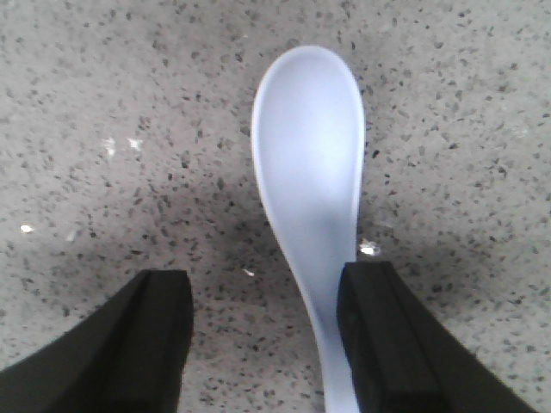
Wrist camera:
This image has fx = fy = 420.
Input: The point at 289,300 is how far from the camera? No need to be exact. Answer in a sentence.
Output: I'd say 0.15m.
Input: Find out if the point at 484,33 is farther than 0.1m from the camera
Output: yes
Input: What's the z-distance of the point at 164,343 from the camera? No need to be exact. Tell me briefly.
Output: Roughly 0.08m from the viewpoint.
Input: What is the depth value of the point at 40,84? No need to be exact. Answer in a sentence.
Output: I'd estimate 0.14m.
